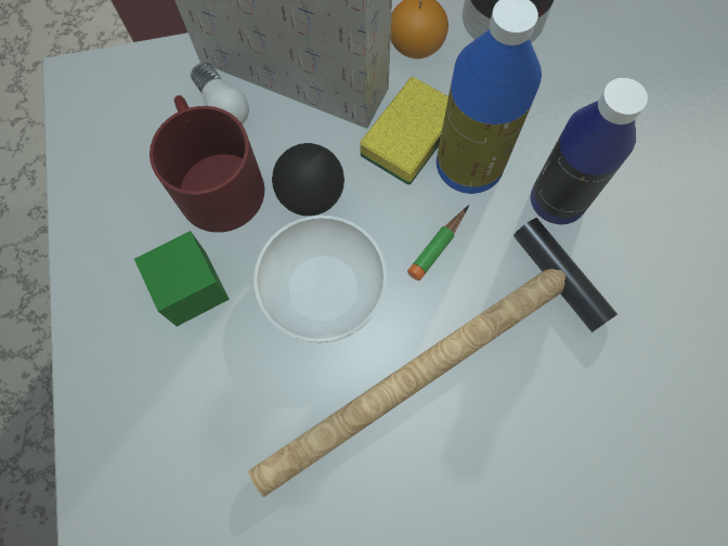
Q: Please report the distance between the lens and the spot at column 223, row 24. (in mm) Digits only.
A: 577
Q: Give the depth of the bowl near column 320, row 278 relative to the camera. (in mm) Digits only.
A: 581
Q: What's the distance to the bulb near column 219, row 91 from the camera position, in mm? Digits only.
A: 603
